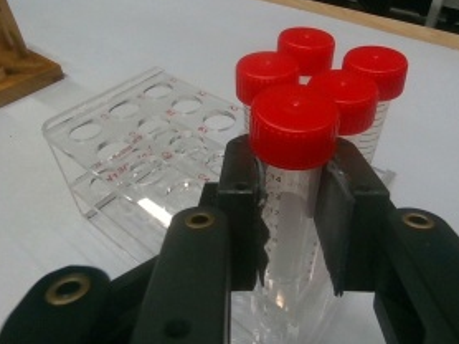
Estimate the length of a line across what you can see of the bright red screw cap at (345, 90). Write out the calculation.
True size ~ 1.7 cm
Edge pixels: (333, 70), (368, 127)
Apparent size = sqrt((368 - 333)**2 + (127 - 70)**2) = 67 px
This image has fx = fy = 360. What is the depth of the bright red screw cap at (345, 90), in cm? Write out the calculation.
Distance = focal length * true size / apparent size = 360 * 1.7 / 67 = 9.1 cm
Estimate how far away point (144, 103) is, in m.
0.200
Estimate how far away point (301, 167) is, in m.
0.076
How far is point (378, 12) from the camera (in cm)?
171.5
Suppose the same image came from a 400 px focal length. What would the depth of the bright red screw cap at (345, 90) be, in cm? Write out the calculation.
Distance = focal length * true size / apparent size = 400 * 1.7 / 67 = 10.1 cm
